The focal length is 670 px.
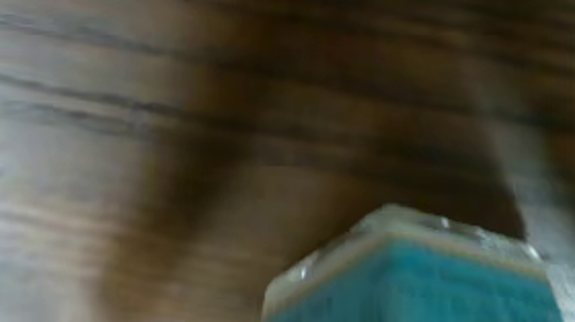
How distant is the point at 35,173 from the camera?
0.10 m

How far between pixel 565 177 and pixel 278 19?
0.144 feet

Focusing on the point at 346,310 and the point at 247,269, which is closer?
the point at 346,310

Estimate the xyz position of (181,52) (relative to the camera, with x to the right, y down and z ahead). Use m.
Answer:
(-0.012, -0.013, 0.084)

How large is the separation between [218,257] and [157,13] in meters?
0.04

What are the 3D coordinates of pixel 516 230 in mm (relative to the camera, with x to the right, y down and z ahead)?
(33, 10, 92)

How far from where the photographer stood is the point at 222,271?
0.10 m

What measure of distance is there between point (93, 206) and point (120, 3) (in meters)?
0.03

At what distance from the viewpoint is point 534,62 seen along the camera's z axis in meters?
0.08

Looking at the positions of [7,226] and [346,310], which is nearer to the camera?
[346,310]

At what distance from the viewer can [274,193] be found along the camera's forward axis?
3.66 inches

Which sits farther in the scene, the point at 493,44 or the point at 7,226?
the point at 7,226

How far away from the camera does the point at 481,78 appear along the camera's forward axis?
80mm

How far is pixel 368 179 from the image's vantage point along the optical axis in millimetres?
90

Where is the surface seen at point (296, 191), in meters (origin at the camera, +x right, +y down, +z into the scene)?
(0.002, 0.004, 0.092)

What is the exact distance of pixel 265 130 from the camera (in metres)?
0.09

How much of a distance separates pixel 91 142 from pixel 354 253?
3.8 centimetres

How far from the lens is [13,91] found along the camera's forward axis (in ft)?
0.29

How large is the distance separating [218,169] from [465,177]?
33 mm

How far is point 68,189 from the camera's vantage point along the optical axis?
9.7cm
